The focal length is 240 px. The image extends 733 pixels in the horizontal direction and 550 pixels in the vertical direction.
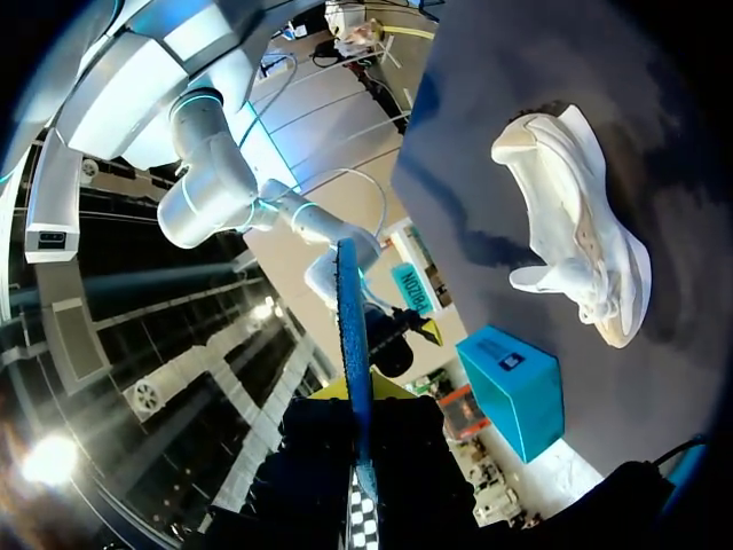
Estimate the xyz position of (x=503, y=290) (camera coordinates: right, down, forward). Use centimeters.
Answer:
(34.4, 2.4, 53.2)

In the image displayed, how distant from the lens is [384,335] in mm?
383

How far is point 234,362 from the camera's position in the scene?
488.4 cm

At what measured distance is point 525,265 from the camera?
398 mm

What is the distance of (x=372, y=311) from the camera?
0.445 meters

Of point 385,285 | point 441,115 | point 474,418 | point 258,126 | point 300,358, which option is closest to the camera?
point 441,115

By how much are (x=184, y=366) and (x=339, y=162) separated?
4514 mm

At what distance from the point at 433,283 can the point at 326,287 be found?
1.477 meters

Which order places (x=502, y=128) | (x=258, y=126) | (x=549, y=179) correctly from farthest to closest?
(x=258, y=126) → (x=502, y=128) → (x=549, y=179)

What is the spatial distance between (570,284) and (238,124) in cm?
199.7

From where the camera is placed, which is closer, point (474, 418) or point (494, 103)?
point (494, 103)

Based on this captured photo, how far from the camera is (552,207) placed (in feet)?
0.672

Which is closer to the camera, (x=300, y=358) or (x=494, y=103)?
(x=494, y=103)

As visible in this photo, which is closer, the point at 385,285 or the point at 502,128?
the point at 502,128

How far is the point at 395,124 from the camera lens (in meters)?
2.017

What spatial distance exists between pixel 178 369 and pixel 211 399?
3.059ft

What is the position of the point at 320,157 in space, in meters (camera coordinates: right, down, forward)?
(-0.413, -1.142, 2.016)

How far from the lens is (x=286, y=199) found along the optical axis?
590mm

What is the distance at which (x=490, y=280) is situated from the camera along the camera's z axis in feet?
1.895

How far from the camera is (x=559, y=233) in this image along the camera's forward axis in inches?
7.96

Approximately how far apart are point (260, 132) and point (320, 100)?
3.131ft

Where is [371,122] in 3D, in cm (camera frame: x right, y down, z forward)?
(6.9, -157.9, 204.0)

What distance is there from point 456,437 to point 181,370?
493.0cm
